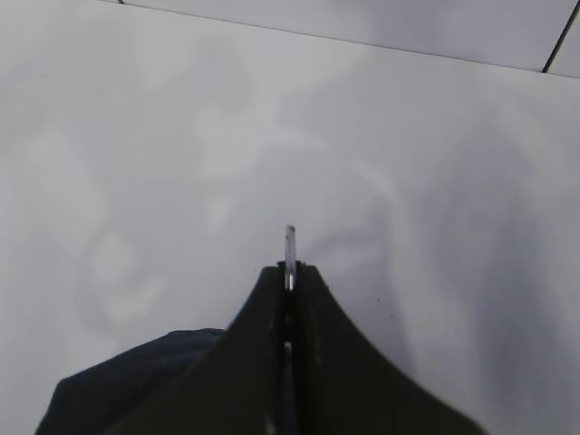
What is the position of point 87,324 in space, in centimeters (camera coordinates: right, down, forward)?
(-15.6, 9.5, 34.1)

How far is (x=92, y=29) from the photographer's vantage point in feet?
1.545

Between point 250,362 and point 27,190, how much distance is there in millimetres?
403

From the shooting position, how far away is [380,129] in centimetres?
36.4

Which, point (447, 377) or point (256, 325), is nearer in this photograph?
point (256, 325)

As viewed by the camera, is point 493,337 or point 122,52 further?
point 122,52

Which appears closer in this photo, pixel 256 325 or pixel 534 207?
pixel 256 325

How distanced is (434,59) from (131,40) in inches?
11.64

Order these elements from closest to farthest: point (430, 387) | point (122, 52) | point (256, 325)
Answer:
point (256, 325) → point (430, 387) → point (122, 52)

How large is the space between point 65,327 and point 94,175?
0.432ft

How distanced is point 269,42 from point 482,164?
8.71 inches

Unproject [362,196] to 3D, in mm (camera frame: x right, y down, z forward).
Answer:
(54, -3, 343)

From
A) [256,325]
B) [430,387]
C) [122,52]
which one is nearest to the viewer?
[256,325]

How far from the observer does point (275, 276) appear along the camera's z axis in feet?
0.353

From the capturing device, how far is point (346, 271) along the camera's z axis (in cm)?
32.2

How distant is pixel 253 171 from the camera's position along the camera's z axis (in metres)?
0.369

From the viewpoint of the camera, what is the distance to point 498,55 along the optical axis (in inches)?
14.35

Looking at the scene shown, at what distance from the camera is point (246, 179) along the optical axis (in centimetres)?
36.8

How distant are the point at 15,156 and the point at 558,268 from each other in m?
0.461

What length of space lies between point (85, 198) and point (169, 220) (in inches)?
3.36

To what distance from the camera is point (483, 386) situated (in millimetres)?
278

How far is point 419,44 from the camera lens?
1.259 ft

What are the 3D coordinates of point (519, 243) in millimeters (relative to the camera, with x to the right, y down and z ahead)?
(156, 29, 308)
